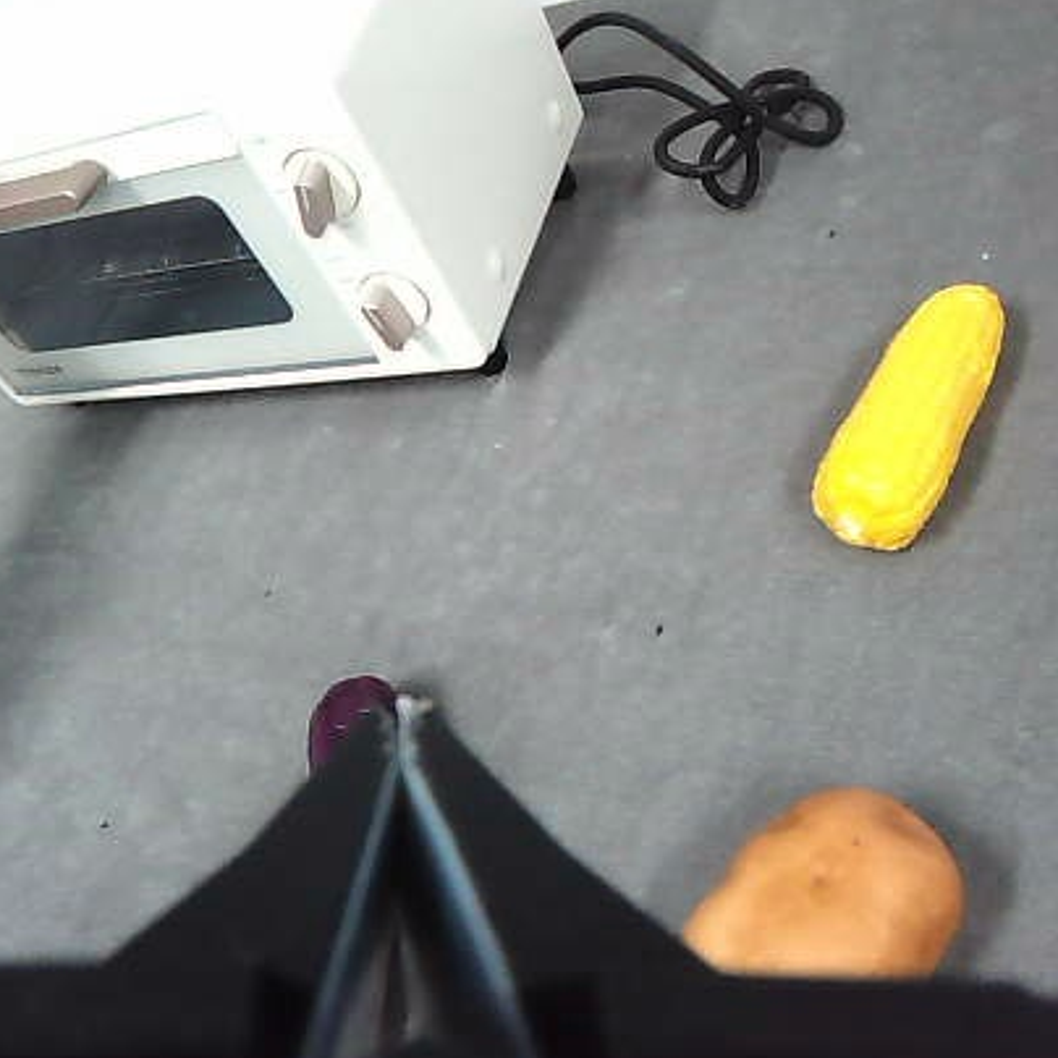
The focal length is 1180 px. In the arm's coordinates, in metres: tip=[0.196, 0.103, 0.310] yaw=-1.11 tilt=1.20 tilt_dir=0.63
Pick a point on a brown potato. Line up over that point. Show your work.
Brown potato: at (847, 889)
Spot straight below the gripper: below the picture
Error right in the picture ≈ 0.036 m
Error up in the picture ≈ 0.092 m
Picture right, in the arm's axes = (cos(yaw), sin(yaw)) = (cos(-1.11), sin(-1.11)) = (0.445, -0.896)
Picture up, in the arm's axes = (-sin(yaw), cos(yaw)) = (0.896, 0.445)
Move = error right × picture right + error up × picture up = 0.036 × (0.445, -0.896) + 0.092 × (0.896, 0.445) = (0.098, 0.009) m
New position = tip + move = (0.196, 0.103) + (0.098, 0.009) = (0.294, 0.112) m
Distance to move = √(0.098² + 0.009²) = 0.098 m
Already lined up (within 0.02 m)? 0.098 ≥ 0.02, so no
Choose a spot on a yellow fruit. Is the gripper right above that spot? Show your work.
Yellow fruit: at (894, 451)
Spot straight below the gripper: below the picture
Error right in the picture ≈ 0.094 m
Error up in the picture ≈ 0.255 m
Picture right, in the arm's axes = (cos(yaw), sin(yaw)) = (cos(-1.11), sin(-1.11)) = (0.445, -0.896)
Picture up, in the arm's axes = (-sin(yaw), cos(yaw)) = (0.896, 0.445)
Move = error right × picture right + error up × picture up = 0.094 × (0.445, -0.896) + 0.255 × (0.896, 0.445) = (0.270, 0.029) m
New position = tip + move = (0.196, 0.103) + (0.270, 0.029) = (0.466, 0.132) m
Distance to move = √(0.270² + 0.029²) = 0.272 m
Lined up (within 0.02 m)? 0.272 ≥ 0.02, so no
